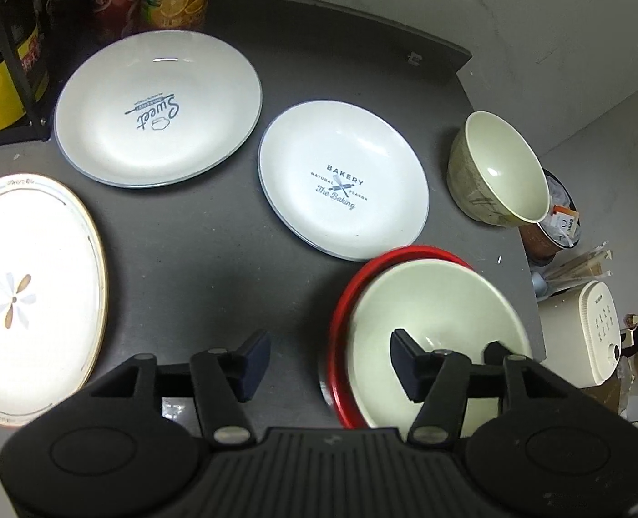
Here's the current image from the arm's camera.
(1) what's the real distance the bin at 558,221 to the larger sweet plate at 158,106
(in meters)
Solution: 0.808
(2) How far back from the lens is the white appliance at 594,329, in meters?
Solution: 0.439
(3) How far off is the larger sweet plate at 158,106 from whoever took this picture, in meters?
Solution: 0.279
(4) Need to know the nearer one: the dark bench at 189,234 or the bin at 558,221.
Solution: dark bench
(5) Find the depth of the cream bowl at 498,170. (in meters)
Solution: 0.394
(6) From the camera's point of view, which is nearer: the spot at pixel 113,204 or the bakery plate at 343,186?
Solution: spot at pixel 113,204
(7) For this image, determine the depth of the spot at pixel 556,45. (in meters)
Solution: 0.413
(8) Report the point-to-point distance between the cream bowl at 498,170 and the dark bench at 189,234. (in meters)
Solution: 0.381
